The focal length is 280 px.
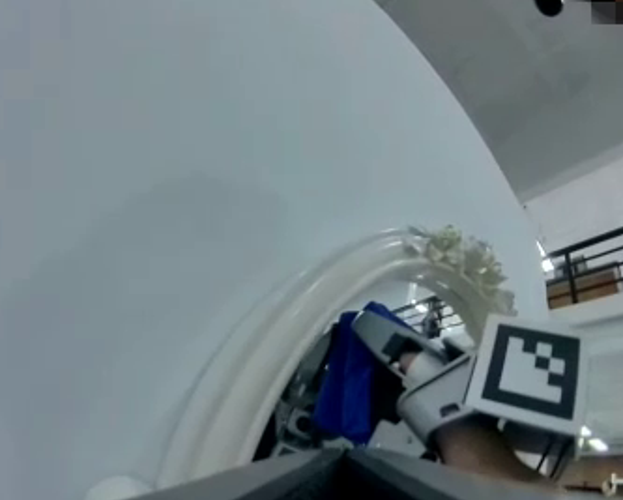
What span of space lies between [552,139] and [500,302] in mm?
3720

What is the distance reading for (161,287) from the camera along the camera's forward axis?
0.696ft

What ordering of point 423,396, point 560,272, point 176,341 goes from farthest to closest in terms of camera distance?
point 560,272 > point 176,341 > point 423,396

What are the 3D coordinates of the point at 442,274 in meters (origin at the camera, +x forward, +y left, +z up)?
(0.358, -0.176, -0.029)

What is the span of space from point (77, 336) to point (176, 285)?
85mm

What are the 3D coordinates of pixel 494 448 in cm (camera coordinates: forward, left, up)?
(11.3, -10.3, -10.7)

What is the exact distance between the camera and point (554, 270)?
2477 mm

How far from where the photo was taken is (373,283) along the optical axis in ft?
0.911

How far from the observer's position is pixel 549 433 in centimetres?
9.5

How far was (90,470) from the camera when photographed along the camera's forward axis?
134 millimetres

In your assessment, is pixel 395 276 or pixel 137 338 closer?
pixel 137 338

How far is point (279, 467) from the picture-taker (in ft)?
0.254

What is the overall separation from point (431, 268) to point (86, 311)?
360mm

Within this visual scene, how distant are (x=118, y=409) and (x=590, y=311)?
117.26 inches

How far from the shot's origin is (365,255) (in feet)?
0.917

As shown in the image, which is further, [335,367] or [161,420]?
[335,367]

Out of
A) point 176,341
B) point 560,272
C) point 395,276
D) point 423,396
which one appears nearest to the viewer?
point 423,396

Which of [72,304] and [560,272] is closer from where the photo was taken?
[72,304]

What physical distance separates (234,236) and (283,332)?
105 mm

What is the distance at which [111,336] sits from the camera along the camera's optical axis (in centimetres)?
18.0

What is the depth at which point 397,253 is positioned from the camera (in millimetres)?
307

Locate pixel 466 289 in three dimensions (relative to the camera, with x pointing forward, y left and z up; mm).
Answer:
(379, -229, -52)

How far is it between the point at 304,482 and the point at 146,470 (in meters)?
0.171
